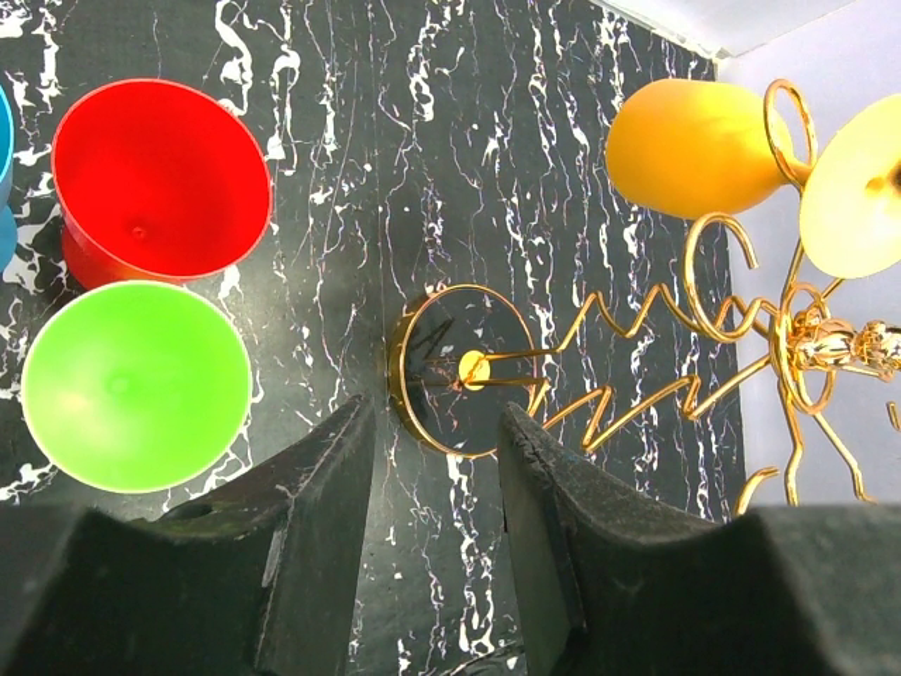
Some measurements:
Which side of the disc at (852, 190), right or left from the camera's view, can a gripper come in from sideways with no risk of bumping the green cup at (138, 379)? -> right
Wedging a spacer between the green cup at (138, 379) and the disc at (852, 190), should it be placed just right or left of the disc at (852, 190) in the image? -> left
A scanner reads this picture one horizontal line at a time, beginning with the top line. Which of the disc at (852, 190) or the green cup at (138, 379) does it reach first? -> the disc
Turn the image a quarter turn anticlockwise: which of the green cup at (138, 379) or the disc at (852, 190) is then nearer the right-hand edge? -> the green cup
